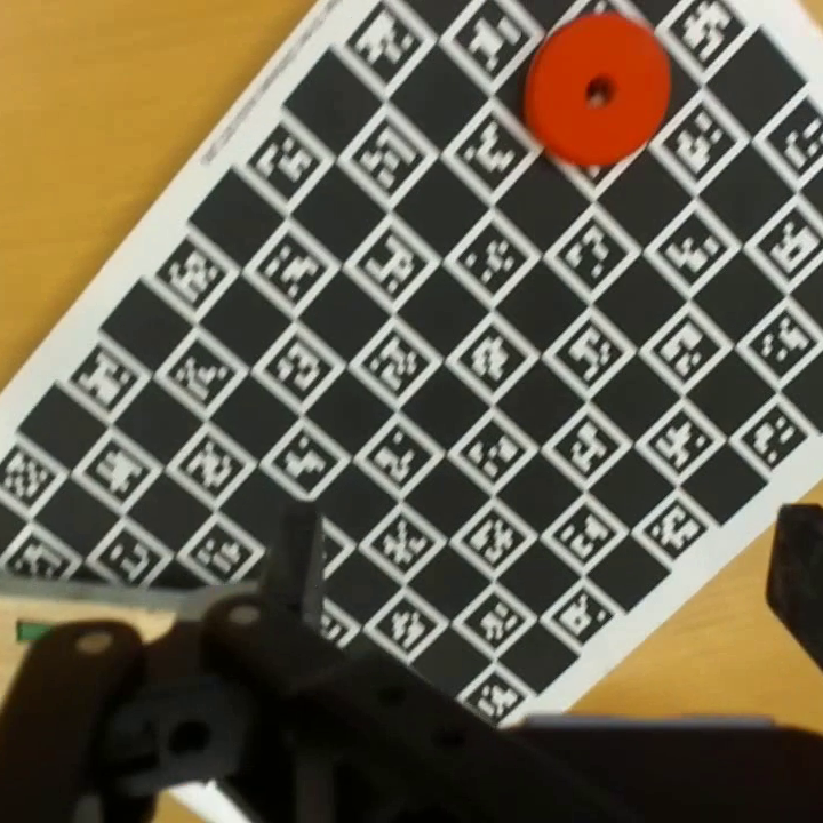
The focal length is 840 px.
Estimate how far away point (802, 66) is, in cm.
22.4
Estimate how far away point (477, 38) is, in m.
0.220
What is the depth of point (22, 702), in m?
0.096
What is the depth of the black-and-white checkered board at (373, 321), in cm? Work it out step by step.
True span ≈ 19.8 cm
Opposite edges: (210, 142), (651, 628)
Span in the image = √((651 - 210)² + (628 - 142)²) = 656 px
Depth = focal length × true span / span in the image = 840 × 19.8 / 656 = 25.4 cm
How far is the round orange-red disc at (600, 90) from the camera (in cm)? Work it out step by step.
True span ≈ 3.6 cm
Opposite edges: (532, 68), (665, 112)
Span in the image = √((665 - 532)² + (112 - 68)²) = 140 px
Depth = focal length × true span / span in the image = 840 × 3.6 / 140 = 21.6 cm
